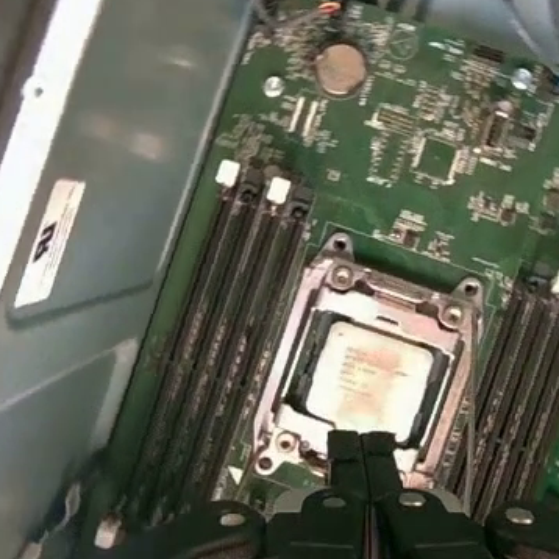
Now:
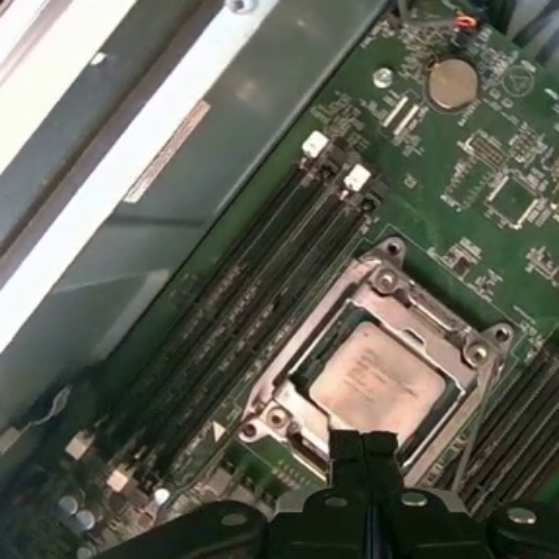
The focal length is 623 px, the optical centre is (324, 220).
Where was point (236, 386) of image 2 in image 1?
[238, 425]
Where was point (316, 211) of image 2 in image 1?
[255, 234]
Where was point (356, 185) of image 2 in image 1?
[279, 197]
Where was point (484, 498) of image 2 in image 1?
[508, 449]
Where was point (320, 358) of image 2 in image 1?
[307, 371]
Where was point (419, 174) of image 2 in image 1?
[339, 165]
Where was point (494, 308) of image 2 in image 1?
[454, 267]
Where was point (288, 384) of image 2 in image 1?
[284, 407]
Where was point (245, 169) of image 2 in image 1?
[173, 218]
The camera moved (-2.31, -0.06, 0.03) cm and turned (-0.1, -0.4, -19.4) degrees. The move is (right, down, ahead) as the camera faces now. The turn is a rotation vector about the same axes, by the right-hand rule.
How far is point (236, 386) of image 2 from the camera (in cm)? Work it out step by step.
Match in image 1: (238, 425)
Lens distortion: small
Corrected for the turn = (238, 425) rotated by (0.1, 0.4, 19.4) degrees = (180, 384)
Shift in x = 180 − 236 = -56 px
Pixels from centre = 180 − 324 = -144 px
Depth = (focal length × move right − pixels from centre × move ahead) ÷ shift = (623 × (-2.31) − (-144) × 0.03) ÷ (-56) = (-1439.13 − (-4.32)) ÷ (-56) = -1434.81 ÷ (-56) = 25.6 cm
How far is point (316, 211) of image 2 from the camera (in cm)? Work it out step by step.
Match in image 1: (255, 234)
Lens distortion: small
Corrected for the turn = (255, 234) rotated by (0.1, 0.4, 19.4) degrees = (259, 210)
Shift in x = 259 − 316 = -57 px
Pixels from centre = 259 − 324 = -65 px
Depth = (focal length × move right − pixels from centre × move ahead) ÷ shift = (623 × (-2.31) − (-65) × 0.03) ÷ (-57) = (-1439.13 − (-1.95)) ÷ (-57) = -1437.18 ÷ (-57) = 25.2 cm
